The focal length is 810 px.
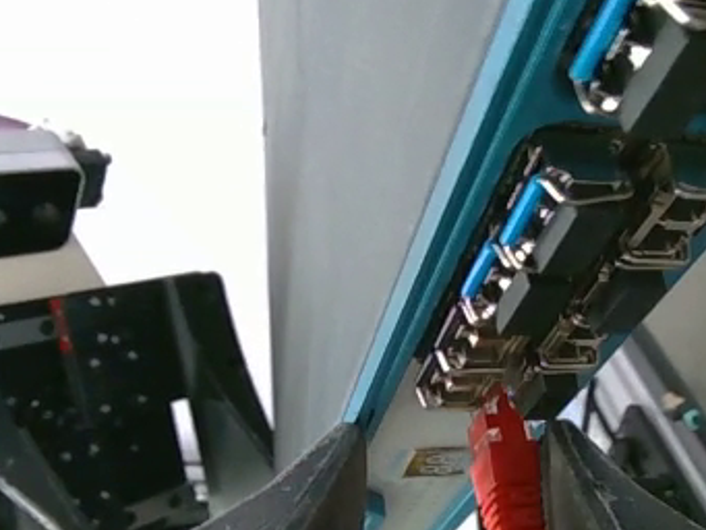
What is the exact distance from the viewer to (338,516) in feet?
0.36

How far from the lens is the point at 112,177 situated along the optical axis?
2.429 feet

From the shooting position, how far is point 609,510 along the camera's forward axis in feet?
0.31

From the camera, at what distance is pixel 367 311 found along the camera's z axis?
14.1cm

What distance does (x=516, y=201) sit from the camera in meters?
0.09

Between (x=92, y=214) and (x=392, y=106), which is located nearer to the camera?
(x=392, y=106)

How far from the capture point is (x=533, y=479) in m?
0.13

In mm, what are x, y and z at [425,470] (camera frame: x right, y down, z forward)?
(16, 46, 180)

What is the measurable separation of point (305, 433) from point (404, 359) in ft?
0.30

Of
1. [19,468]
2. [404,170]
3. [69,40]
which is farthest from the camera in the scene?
[69,40]

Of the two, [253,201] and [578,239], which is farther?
[253,201]

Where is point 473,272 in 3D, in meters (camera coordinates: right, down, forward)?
(0.015, 0.001, 0.103)

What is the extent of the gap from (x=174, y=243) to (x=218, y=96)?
149 mm

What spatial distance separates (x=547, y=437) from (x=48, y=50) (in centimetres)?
63.6

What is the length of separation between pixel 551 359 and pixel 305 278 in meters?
0.11

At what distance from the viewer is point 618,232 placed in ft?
0.32

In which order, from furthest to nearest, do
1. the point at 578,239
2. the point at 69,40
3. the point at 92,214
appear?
the point at 92,214, the point at 69,40, the point at 578,239

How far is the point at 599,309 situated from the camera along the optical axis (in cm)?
10.5

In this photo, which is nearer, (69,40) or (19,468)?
(19,468)

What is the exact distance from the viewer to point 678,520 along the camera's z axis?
91 millimetres

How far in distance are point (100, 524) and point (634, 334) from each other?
46.6cm

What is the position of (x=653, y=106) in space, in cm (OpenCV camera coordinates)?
(2.7, -1.5, 7.2)

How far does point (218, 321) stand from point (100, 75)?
0.43 meters
